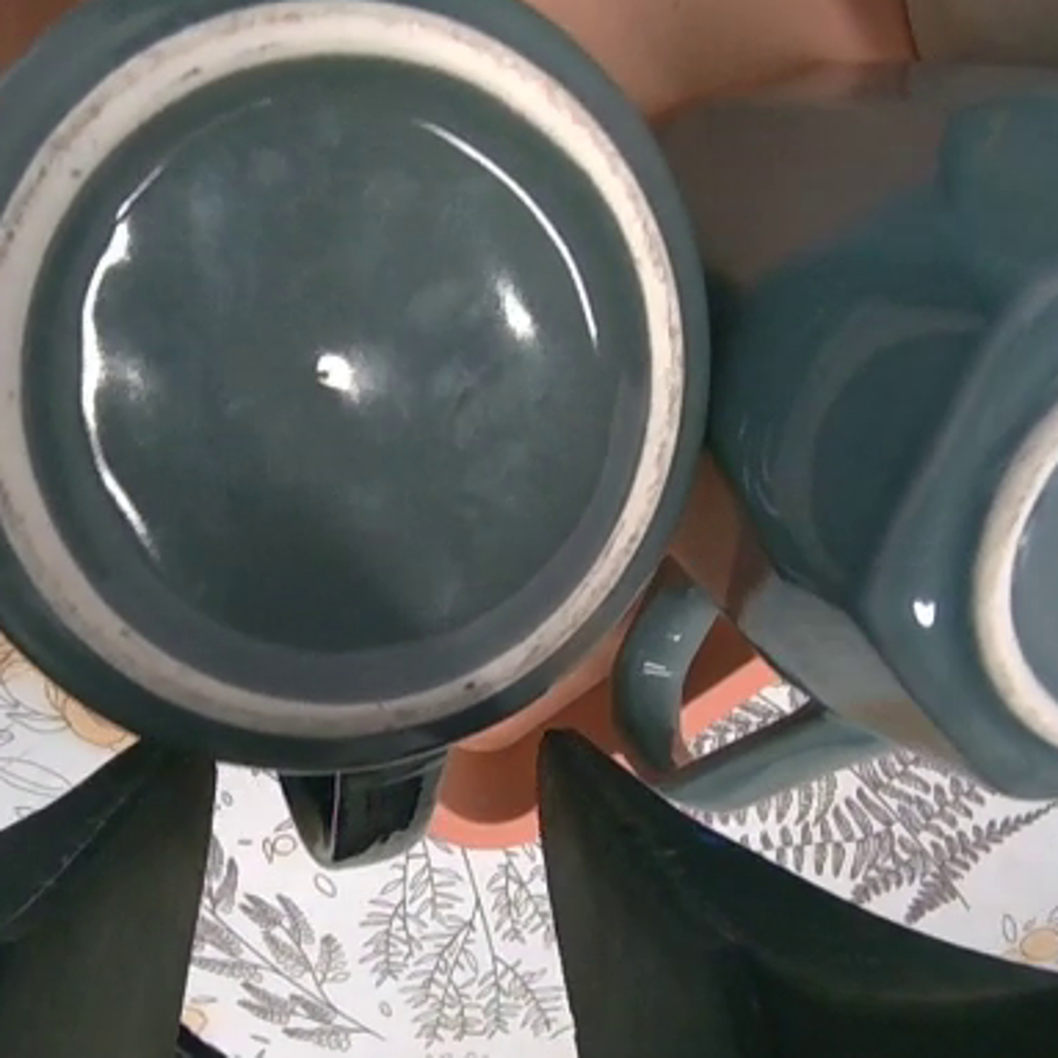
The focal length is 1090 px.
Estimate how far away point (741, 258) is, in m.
0.125
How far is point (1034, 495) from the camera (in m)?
0.093
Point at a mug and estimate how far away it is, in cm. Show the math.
Pixel: (308, 346)
Edges: (80, 701), (534, 11)
Size in the image = sqrt((534 - 80)^2 + (701 - 11)^2) = 826 px
Real size: about 7.9 cm
Depth = focal length * real size / size in the image = 1090 * 7.9 / 826 = 10.4 cm
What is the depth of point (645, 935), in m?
0.087
